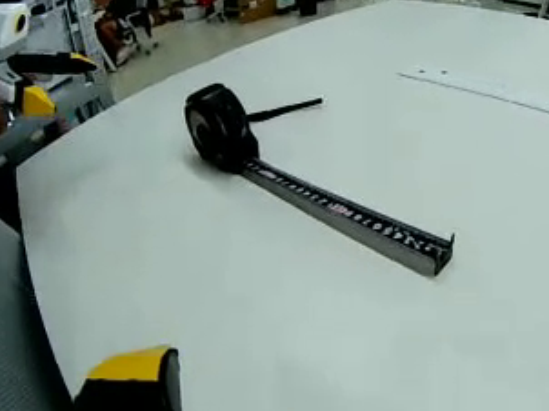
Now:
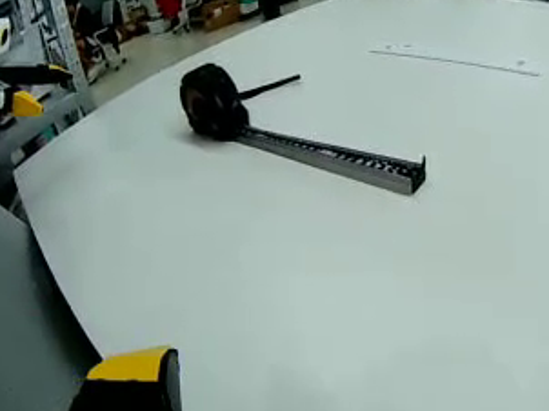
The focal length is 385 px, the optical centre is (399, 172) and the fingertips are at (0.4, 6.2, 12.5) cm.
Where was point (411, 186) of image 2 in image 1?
[434, 267]
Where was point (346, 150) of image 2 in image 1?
[363, 209]
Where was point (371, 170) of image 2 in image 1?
[390, 240]
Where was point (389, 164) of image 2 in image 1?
[412, 236]
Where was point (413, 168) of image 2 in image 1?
[438, 244]
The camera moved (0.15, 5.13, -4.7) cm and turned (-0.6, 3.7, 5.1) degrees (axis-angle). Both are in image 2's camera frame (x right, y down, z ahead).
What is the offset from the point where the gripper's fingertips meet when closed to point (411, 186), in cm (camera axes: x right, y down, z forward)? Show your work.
In image 1: (434, 267)
Lens distortion: small
Corrected for the turn = (434, 267) rotated by (0.6, -3.7, -5.1) degrees = (417, 260)
Disparity in y = 260 - 186 = 74 px
Pixels from centre = 260 - 172 = 88 px
Depth = (focal length * move down - pixels from centre * move ahead) / disparity = (385 * 5.13 - 88 * (-4.7)) / 74 = (1975.05 - (-413.6)) / 74 = 2388.65 / 74 = 32.3 cm
Right of the camera = (x - centre x) * depth / focal length = (411 - 399) * 32.3 / 385 = 1.0 cm
Down from the camera = (y - centre y) * depth / focal length = (186 - 172) * 32.3 / 385 = 1.2 cm
From the fingertips = (right, down, depth) - fingertips = (1.0, 1.2, 32.3) - (0.4, 6.2, 12.5) = (0.6, -5.0, 19.8) cm
Is that point where the fingertips would close? no
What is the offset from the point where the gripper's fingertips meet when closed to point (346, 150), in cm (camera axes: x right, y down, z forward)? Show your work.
In image 1: (363, 209)
Lens distortion: small
Corrected for the turn = (363, 209) rotated by (0.6, -3.7, -5.1) degrees = (341, 209)
Disparity in y = 209 - 150 = 59 px
Pixels from centre = 209 - 172 = 37 px
Depth = (focal length * move down - pixels from centre * move ahead) / disparity = (385 * 5.13 - 37 * (-4.7)) / 59 = (1975.05 - (-173.9)) / 59 = 2148.95 / 59 = 36.4 cm
Right of the camera = (x - centre x) * depth / focal length = (346 - 399) * 36.4 / 385 = -5.0 cm
Down from the camera = (y - centre y) * depth / focal length = (150 - 172) * 36.4 / 385 = -2.1 cm
From the fingertips = (right, down, depth) - fingertips = (-5.0, -2.1, 36.4) - (0.4, 6.2, 12.5) = (-5.4, -8.3, 23.9) cm
Is that point where the fingertips would close? no
